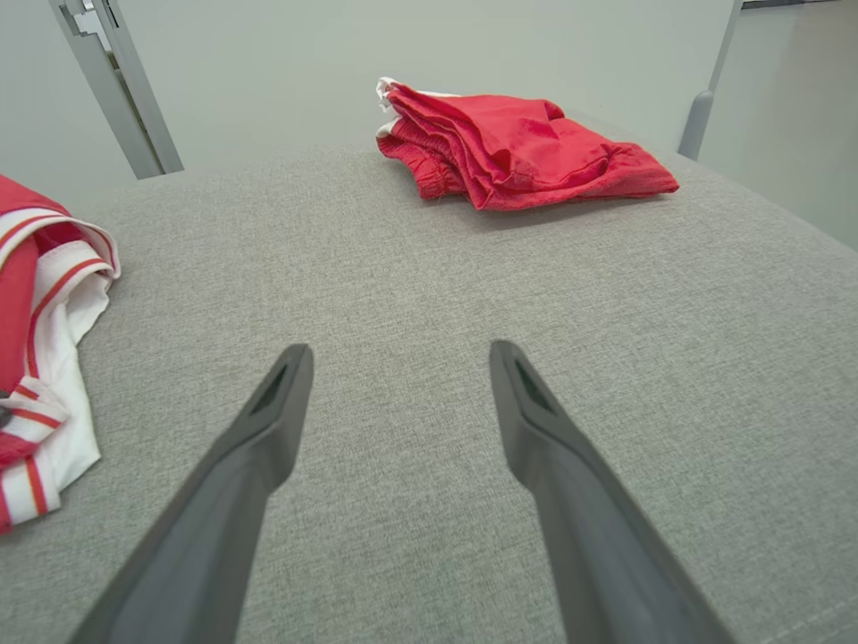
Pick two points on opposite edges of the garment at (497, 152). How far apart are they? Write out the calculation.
Real size ≈ 21.1 cm
Endpoints: (377, 136), (672, 177)
Apparent size = √((672 - 377)² + (177 - 136)²) = 298 px
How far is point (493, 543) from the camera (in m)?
0.157
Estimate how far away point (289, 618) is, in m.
0.147
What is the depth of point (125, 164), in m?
0.687
